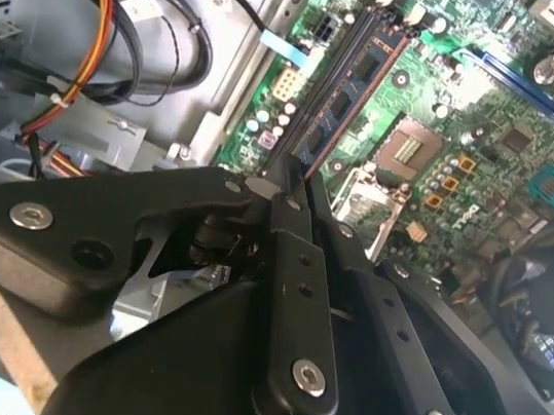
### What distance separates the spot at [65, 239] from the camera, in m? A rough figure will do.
0.07 m.

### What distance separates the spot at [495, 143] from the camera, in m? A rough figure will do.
0.30 m.

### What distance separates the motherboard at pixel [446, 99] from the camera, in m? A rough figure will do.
0.27 m.

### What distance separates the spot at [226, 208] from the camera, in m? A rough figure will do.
0.11 m.

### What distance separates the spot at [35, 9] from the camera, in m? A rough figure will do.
0.25 m.

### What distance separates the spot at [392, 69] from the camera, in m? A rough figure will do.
0.26 m.

